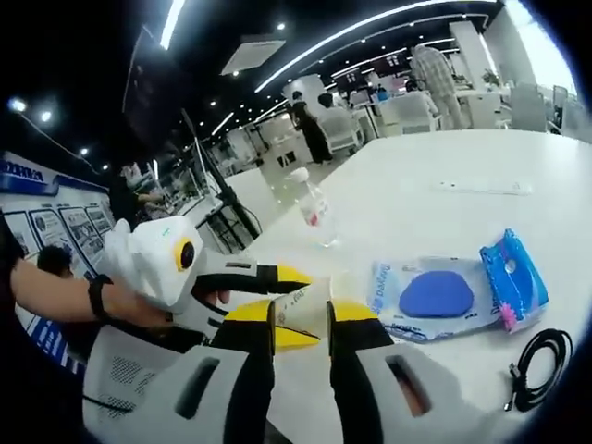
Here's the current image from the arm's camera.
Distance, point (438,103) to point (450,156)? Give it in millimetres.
That's roughly 1999 millimetres.

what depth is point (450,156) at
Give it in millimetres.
It's about 488 millimetres away.

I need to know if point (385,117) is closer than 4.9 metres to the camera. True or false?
true

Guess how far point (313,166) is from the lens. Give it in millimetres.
It's roughly 4137 millimetres from the lens.

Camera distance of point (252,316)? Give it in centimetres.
9.2 centimetres from the camera.

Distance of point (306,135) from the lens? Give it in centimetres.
Approximately 349.5 centimetres.

